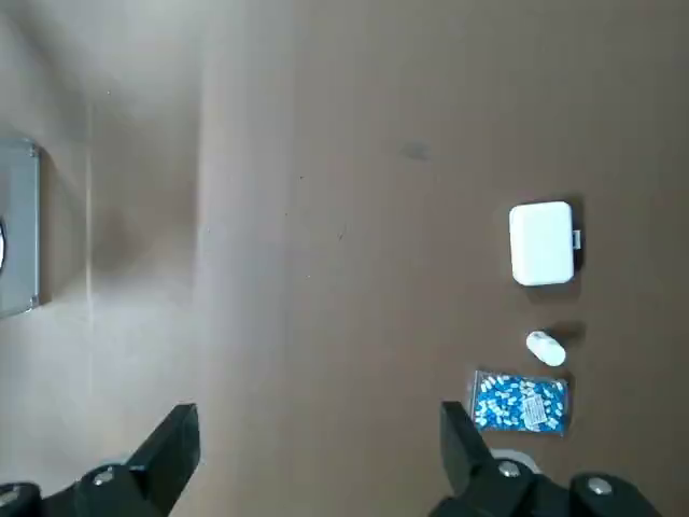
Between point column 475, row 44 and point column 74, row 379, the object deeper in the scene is point column 74, row 379.
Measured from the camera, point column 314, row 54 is 22.1 inches away.
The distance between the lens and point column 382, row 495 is 25.0 inches.
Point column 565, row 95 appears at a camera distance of 21.7 inches.
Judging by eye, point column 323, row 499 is 25.2 inches from the camera.
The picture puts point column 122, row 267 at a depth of 24.3 inches.
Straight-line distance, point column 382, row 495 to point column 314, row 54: 25.7 inches.
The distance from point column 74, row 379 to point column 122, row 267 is 7.8 inches.
